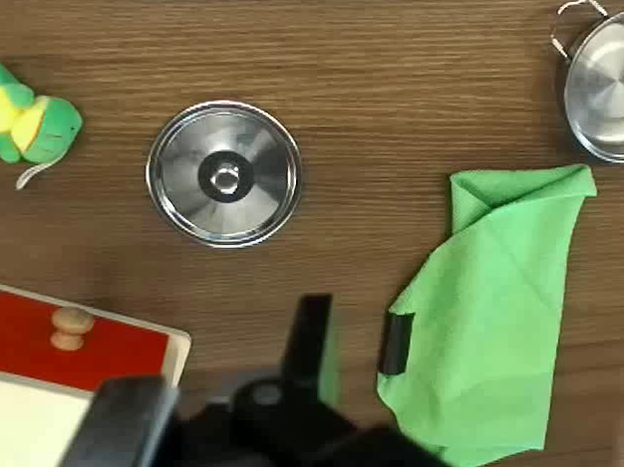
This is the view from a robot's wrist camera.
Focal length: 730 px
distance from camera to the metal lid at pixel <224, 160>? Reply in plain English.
Roughly 18.0 inches from the viewpoint.
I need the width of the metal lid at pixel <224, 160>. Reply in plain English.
Somewhere near 3.7 inches.
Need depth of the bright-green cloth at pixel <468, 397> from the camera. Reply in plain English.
I'd estimate 21.2 inches.
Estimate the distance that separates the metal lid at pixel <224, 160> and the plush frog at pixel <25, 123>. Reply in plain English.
roughly 4.4 inches
